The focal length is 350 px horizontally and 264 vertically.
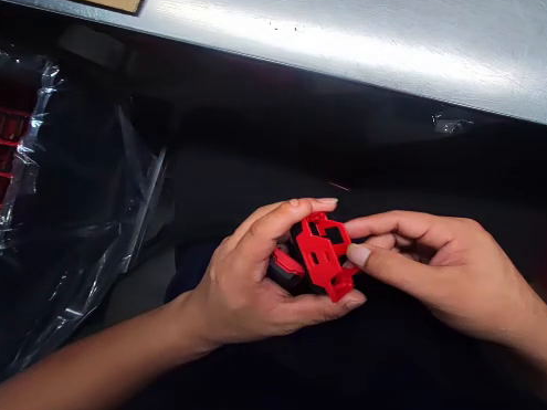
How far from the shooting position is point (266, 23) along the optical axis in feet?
0.67

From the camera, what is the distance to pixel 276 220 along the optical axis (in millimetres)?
212

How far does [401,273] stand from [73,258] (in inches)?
18.34

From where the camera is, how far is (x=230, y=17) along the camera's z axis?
20.6 centimetres

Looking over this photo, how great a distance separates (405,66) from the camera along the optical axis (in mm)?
205

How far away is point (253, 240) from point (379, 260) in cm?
7.4

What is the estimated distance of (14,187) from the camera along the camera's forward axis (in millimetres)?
370

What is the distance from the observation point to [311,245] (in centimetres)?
21.7

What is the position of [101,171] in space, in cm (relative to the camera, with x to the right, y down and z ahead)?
(-22.5, -6.0, 46.9)

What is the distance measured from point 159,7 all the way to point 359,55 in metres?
0.14

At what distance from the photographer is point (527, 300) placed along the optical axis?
204 mm

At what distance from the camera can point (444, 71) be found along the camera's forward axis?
20.4 cm

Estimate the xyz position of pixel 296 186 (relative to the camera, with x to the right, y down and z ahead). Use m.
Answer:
(0.048, -0.052, 0.724)

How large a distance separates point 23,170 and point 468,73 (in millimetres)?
414

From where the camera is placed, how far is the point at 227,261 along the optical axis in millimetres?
231

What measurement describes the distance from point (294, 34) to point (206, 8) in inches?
2.58

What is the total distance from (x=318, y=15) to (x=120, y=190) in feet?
1.43

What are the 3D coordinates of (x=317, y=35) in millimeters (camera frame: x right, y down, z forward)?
(29, -147, 204)
